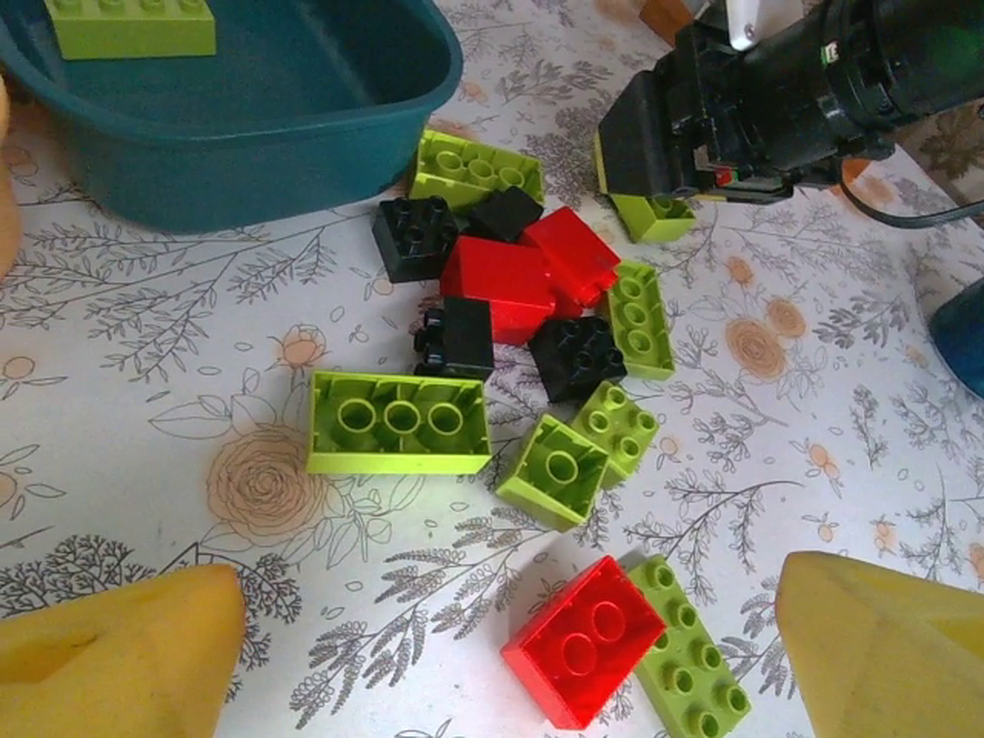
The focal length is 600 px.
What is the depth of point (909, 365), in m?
0.376
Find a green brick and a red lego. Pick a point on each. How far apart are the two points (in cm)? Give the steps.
Green brick: at (377, 423), depth ≈ 21.4 cm
Red lego: at (586, 641), depth ≈ 19.7 cm
Gap in the image plane ≈ 10.1 cm
Depth gap = 21.4 − 19.7 = 1.7 cm
Total distance = √(gap in the image plane² + depth gap²) = √(10.1² + 1.7²) = 10.2 cm
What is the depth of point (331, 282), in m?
0.255
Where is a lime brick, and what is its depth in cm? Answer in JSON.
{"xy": [94, 29], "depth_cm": 25.3}
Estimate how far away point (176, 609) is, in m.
0.078
